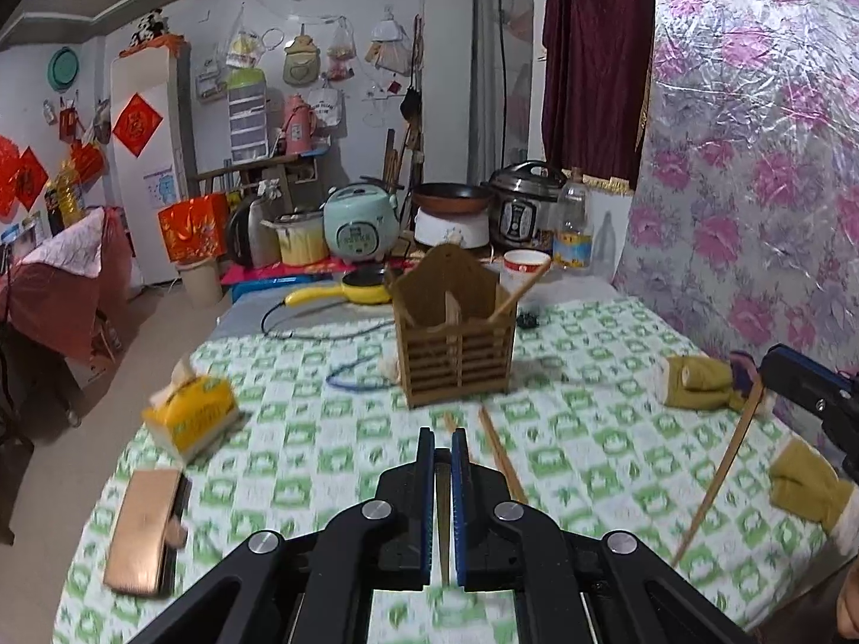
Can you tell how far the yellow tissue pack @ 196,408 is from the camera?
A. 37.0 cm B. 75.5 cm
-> A
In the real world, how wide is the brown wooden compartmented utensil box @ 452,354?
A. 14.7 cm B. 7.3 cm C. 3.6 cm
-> A
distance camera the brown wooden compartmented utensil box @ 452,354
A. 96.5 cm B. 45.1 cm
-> B
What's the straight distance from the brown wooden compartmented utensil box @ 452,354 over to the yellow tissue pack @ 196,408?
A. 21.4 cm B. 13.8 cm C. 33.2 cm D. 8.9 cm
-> C
